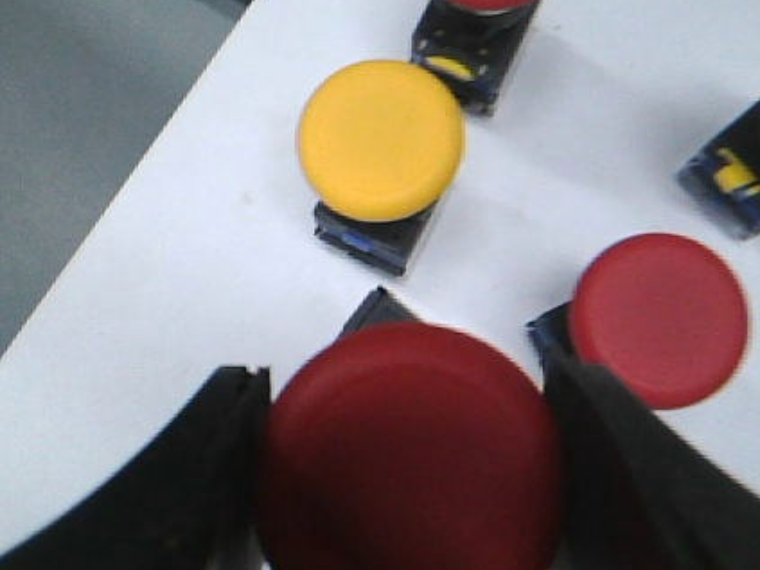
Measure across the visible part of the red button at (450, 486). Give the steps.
Physical size ~ 3.7 cm
Edge pixels: (259, 486), (559, 486)
Apparent size = 559 - 259 = 300 px
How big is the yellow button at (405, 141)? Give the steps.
Physical size ~ 3.8 cm
Edge pixels: (299, 141), (464, 141)
Apparent size = 464 - 299 = 165 px
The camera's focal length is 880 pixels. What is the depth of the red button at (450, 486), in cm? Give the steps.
Depth = focal length * physical size / apparent size = 880 * 3.7 / 300 = 10.9 cm
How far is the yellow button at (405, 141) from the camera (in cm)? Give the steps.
Depth = focal length * physical size / apparent size = 880 * 3.8 / 165 = 20.3 cm
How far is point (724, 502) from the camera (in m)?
0.08
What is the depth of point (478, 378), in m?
0.11
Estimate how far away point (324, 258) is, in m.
0.27
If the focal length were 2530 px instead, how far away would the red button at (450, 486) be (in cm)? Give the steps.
Depth = focal length * physical size / apparent size = 2530 * 3.7 / 300 = 31.2 cm
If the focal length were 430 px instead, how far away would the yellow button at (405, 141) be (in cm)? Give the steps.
Depth = focal length * physical size / apparent size = 430 * 3.8 / 165 = 9.9 cm
